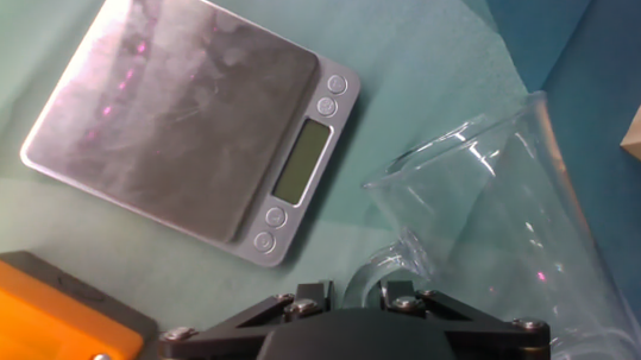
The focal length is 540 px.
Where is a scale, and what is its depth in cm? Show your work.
Location: (188, 127)
Edge pixels: (70, 60), (319, 180)
Size in pixels = √((319 − 70)² + (180 − 60)²) = 276 px
Real size ≈ 12.5 cm
Depth = focal length × real size / size in pixels = 540 × 12.5 / 276 = 24.5 cm
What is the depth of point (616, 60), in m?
0.31
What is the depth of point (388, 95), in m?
0.28
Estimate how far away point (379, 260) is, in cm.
26.5
